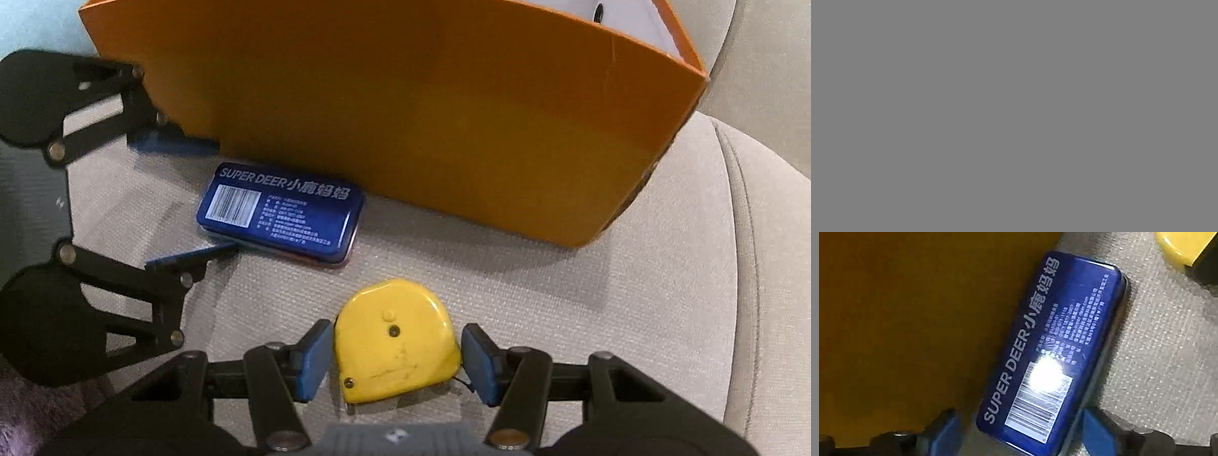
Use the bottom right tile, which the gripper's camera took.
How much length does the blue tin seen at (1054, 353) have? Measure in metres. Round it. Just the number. 0.08
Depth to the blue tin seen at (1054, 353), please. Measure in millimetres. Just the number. 144
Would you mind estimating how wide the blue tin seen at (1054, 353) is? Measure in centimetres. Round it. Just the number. 4
